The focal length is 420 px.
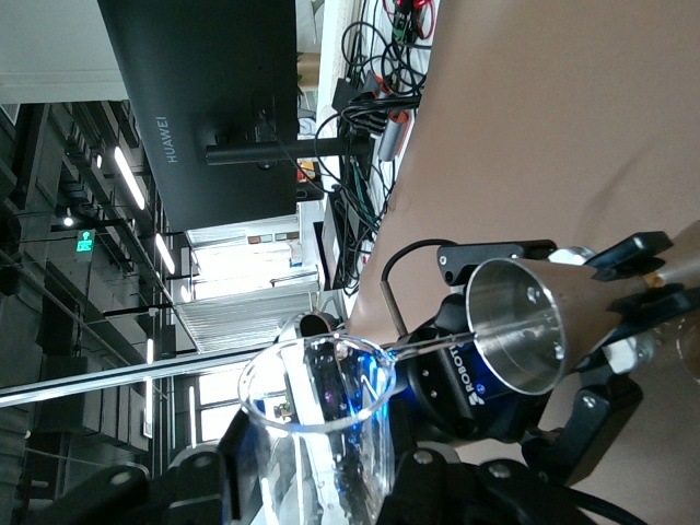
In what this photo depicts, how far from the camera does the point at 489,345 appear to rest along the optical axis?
7.33 inches

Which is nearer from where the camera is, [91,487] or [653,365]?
[91,487]

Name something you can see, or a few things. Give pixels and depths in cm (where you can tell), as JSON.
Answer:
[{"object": "silver jigger", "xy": [517, 324], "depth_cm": 18.4}, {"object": "cup", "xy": [319, 421]}]

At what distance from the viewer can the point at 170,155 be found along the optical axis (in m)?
0.882

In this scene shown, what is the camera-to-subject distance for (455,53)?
1.552ft

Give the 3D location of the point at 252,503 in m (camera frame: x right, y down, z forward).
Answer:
(-0.033, 0.080, 0.140)

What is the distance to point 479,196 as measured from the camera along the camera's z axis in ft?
1.546

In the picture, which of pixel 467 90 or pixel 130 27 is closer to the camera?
pixel 467 90

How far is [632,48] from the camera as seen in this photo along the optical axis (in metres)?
0.267

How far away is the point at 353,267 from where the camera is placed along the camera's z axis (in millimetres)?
1114

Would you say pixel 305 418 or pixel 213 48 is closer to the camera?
pixel 305 418

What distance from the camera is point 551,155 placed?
1.150 ft

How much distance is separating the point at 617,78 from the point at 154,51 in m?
0.735

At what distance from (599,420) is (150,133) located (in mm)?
891

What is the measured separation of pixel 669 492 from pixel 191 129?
88.8 cm

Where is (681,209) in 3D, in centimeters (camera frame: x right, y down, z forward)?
(19.7, -3.3, 25.1)

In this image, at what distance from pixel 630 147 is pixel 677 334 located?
12.4 centimetres

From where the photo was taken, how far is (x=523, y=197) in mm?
395
